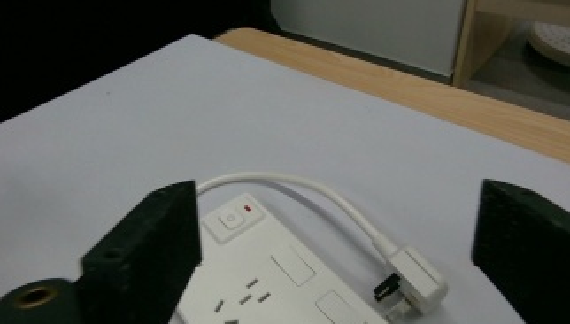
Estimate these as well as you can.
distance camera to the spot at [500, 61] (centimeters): 165.4
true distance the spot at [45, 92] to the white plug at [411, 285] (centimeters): 118.2
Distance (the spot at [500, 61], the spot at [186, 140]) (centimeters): 169.0
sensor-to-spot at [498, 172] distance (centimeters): 31.1
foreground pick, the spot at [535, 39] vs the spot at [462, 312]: spot at [462, 312]
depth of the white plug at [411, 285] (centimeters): 21.1
